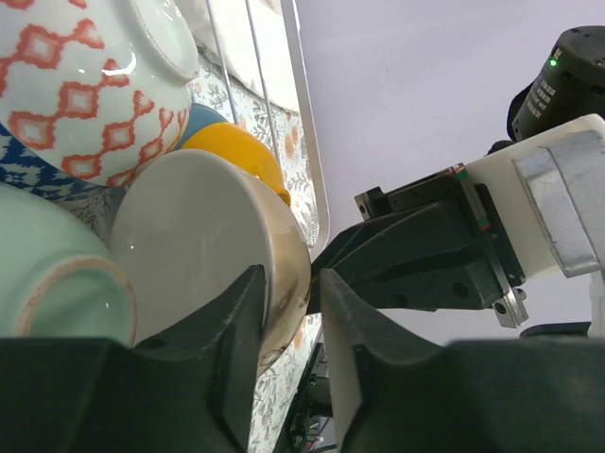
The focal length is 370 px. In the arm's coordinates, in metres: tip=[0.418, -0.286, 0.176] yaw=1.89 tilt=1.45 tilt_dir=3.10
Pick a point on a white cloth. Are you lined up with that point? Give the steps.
White cloth: at (236, 61)
Where the gripper would land, going straight down: (291, 274)
Error right in the image ≈ 0.142 m (as if seen from straight overhead; perspective puts the point's pixel left of the landing spot)
Error up in the image ≈ 0.265 m
Image right, in the arm's axes = (cos(yaw), sin(yaw)) = (cos(1.89), sin(1.89)) = (-0.314, 0.949)
Image up, in the arm's axes = (-sin(yaw), cos(yaw)) = (-0.949, -0.314)
Move = error right × image right + error up × image up = 0.142 × (-0.314, 0.949) + 0.265 × (-0.949, -0.314) = (-0.296, 0.052) m
Goal = tip + move = (0.418, -0.286) + (-0.296, 0.052) = (0.122, -0.234) m
Distance to move = √((-0.296)² + 0.052²) = 0.301 m
Lined up (within 0.02 m)? 0.301 ≥ 0.02, so no
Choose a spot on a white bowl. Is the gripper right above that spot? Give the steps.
White bowl: at (198, 221)
Where the gripper would land, going straight down: (291, 274)
Error right in the image ≈ 0.006 m (as if seen from straight overhead; perspective puts the point's pixel left of the landing spot)
Error up in the image ≈ 0.030 m
Image right, in the arm's axes = (cos(yaw), sin(yaw)) = (cos(1.89), sin(1.89)) = (-0.314, 0.949)
Image up, in the arm's axes = (-sin(yaw), cos(yaw)) = (-0.949, -0.314)
Move = error right × image right + error up × image up = 0.006 × (-0.314, 0.949) + 0.030 × (-0.949, -0.314) = (-0.030, -0.004) m
Goal = tip + move = (0.418, -0.286) + (-0.030, -0.004) = (0.388, -0.290) m
Distance to move = √((-0.030)² + (-0.004)²) = 0.030 m
Lined up (within 0.02 m)? 0.030 ≥ 0.02, so no
